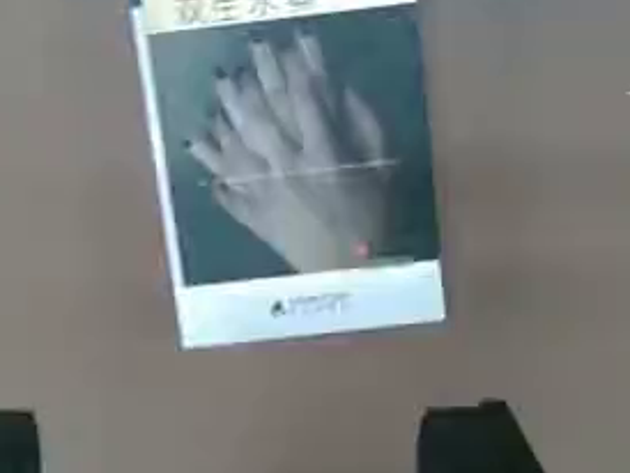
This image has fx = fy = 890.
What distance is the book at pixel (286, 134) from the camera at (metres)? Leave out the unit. 0.549
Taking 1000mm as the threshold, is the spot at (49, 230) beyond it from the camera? No
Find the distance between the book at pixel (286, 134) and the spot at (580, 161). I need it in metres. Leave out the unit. 0.205
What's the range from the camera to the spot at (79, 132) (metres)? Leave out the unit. 0.599
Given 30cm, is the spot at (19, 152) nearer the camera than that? No
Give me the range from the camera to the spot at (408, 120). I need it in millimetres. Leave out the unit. 551
